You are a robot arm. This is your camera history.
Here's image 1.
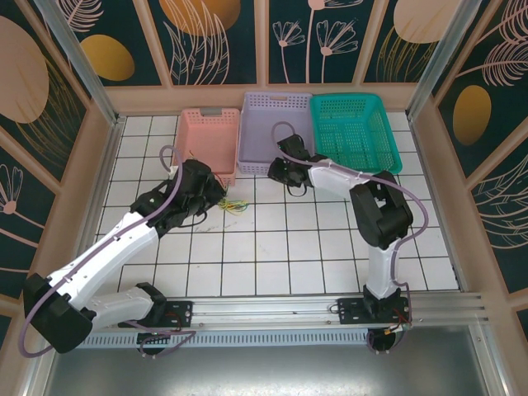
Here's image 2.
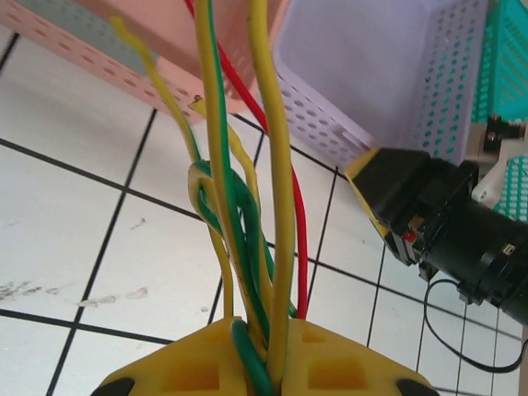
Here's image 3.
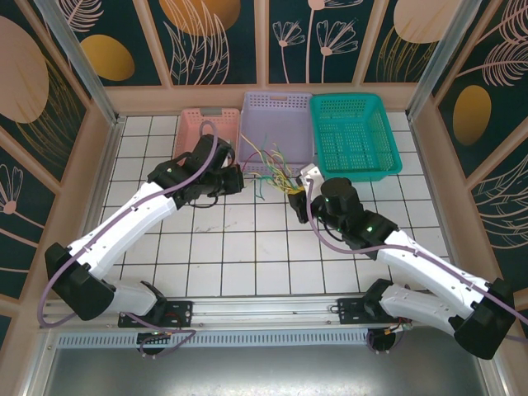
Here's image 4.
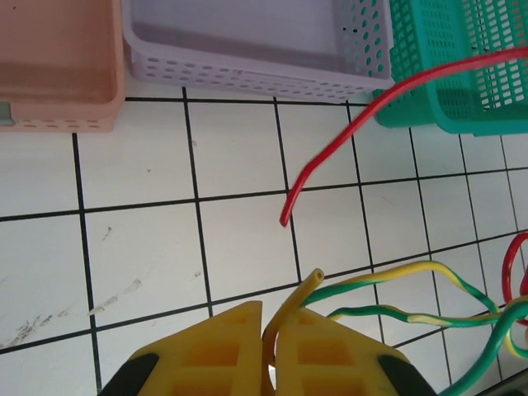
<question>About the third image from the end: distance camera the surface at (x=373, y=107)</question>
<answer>around 43.9 centimetres</answer>
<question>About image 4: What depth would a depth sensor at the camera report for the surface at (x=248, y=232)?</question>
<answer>around 33.3 centimetres</answer>
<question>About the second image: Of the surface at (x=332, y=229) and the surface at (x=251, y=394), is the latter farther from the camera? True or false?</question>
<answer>false</answer>
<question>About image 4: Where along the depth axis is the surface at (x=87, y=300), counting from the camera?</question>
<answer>around 27.0 centimetres</answer>
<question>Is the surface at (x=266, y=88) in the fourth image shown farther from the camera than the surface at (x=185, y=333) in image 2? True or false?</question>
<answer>true</answer>
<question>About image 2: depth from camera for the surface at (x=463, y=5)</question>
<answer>around 48.6 centimetres</answer>
